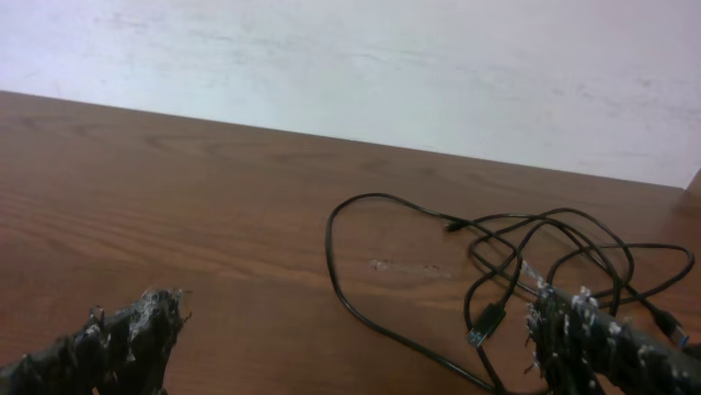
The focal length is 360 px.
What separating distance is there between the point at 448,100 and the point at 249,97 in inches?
12.87

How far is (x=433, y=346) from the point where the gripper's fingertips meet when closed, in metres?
0.217

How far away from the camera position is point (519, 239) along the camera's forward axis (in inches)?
16.54

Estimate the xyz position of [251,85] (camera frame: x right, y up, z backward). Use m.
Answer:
(-0.157, 0.181, -0.581)

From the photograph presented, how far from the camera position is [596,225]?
0.466m

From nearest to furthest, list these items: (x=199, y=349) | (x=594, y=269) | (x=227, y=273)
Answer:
1. (x=199, y=349)
2. (x=227, y=273)
3. (x=594, y=269)

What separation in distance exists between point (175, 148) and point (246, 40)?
0.652 feet

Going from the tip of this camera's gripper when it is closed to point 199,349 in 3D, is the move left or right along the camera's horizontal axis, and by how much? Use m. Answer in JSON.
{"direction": "left", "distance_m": 0.108}

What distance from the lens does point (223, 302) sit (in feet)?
0.976

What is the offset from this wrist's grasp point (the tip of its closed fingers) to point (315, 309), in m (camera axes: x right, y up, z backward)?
(-0.026, -0.062, -0.206)

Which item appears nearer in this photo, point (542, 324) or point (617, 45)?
point (542, 324)

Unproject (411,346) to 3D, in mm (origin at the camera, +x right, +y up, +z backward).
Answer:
(50, -118, -279)

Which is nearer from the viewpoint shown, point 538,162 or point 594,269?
point 594,269

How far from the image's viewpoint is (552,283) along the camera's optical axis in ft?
1.177

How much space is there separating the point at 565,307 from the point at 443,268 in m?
0.285

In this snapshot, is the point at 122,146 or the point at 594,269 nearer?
the point at 594,269

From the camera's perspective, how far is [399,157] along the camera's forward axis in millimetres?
578

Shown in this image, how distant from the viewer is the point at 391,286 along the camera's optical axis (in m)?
0.333

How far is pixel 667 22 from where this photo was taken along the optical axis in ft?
1.604

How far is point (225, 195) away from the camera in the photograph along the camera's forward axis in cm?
43.1

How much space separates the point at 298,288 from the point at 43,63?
24.55 inches

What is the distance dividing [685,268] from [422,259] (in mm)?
313

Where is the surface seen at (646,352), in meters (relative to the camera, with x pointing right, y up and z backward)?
(0.056, -0.029, -0.066)

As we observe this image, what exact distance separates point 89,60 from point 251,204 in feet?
1.395

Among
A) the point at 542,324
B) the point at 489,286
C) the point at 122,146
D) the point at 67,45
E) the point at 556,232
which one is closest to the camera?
the point at 542,324

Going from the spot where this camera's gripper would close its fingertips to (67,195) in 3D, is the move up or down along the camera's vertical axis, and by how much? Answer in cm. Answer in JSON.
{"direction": "up", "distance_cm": 3.5}

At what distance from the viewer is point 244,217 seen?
397mm
